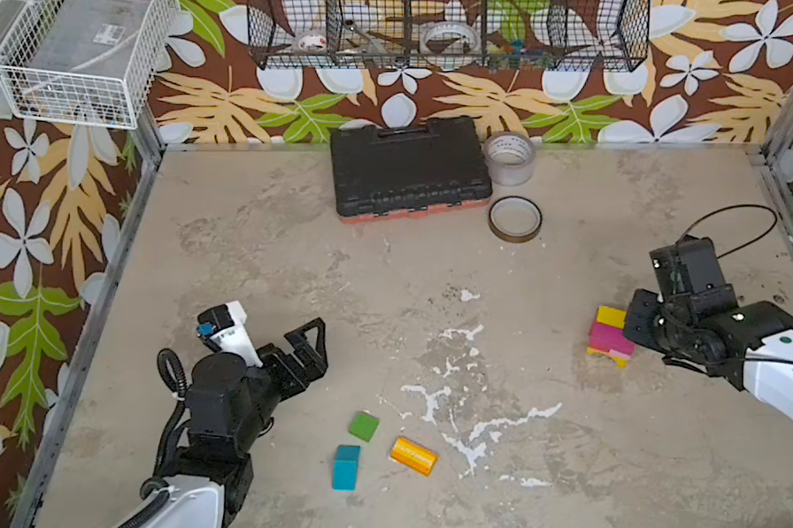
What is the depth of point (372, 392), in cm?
92.9
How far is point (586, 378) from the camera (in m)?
0.933
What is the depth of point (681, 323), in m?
0.693
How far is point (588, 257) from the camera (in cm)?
106.0
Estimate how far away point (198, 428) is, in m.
0.669
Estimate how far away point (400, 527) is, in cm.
81.7
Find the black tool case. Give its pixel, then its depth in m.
(376, 173), 1.137 m
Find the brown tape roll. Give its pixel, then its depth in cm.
(515, 219), 111.3 cm
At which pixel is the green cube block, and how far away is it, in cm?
(364, 425), 89.5 cm
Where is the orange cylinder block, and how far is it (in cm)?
(409, 454), 85.4 cm
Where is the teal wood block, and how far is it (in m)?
(346, 458), 0.866 m
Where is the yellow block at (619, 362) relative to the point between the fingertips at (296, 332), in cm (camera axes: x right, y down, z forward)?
45.6, 5.1, 5.1
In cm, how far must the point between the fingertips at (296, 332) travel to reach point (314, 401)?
11.8
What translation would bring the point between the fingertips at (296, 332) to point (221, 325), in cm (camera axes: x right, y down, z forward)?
-6.5, -3.0, -11.1
